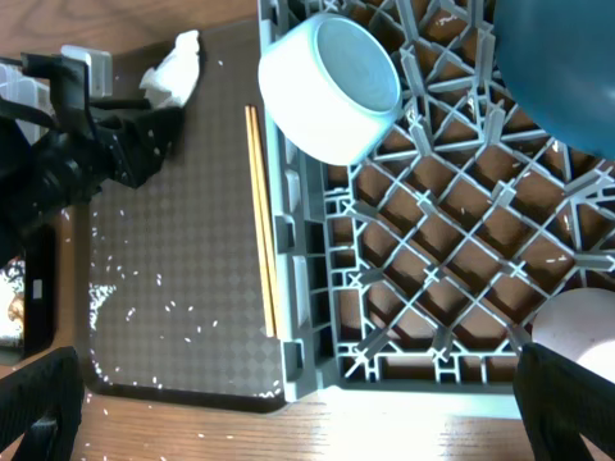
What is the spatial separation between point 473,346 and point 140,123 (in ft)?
1.22

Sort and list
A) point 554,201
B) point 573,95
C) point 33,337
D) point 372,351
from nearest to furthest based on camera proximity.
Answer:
point 573,95, point 372,351, point 554,201, point 33,337

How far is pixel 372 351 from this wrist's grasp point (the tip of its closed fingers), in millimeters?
221

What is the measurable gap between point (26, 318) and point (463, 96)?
0.55 metres

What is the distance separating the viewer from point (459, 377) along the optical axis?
0.34m

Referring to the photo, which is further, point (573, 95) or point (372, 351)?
point (372, 351)

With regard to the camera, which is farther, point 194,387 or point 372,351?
point 194,387

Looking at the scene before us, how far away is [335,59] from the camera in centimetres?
29.2

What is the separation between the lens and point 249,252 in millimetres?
432

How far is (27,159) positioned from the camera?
33.8 cm

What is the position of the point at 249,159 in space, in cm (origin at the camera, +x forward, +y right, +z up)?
(43.8, -6.1, 7.5)

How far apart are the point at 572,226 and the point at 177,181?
1.266 ft

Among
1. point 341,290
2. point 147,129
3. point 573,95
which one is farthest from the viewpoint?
point 147,129

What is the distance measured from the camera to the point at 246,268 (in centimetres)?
43.2

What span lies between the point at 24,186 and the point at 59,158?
0.04 m

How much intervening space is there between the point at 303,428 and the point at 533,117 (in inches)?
13.22

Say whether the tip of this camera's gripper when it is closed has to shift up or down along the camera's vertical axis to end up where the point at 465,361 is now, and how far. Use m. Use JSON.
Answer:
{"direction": "down", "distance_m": 0.075}

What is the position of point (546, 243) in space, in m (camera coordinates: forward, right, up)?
(0.330, 0.189, -0.011)

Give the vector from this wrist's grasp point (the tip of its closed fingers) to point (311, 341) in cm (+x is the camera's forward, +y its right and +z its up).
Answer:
(24.0, 0.5, -5.5)

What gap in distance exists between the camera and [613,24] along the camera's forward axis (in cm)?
24.2

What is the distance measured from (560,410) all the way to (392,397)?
29.7cm

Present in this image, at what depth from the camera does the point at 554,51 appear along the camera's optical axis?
25.5 cm

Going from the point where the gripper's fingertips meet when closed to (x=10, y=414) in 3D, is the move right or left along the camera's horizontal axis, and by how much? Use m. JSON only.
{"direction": "left", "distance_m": 0.045}

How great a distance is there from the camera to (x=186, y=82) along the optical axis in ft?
1.52

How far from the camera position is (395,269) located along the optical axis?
14.68 inches

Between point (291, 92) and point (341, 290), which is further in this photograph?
point (341, 290)

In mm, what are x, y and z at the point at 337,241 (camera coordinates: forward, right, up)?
(393, 28, -10)
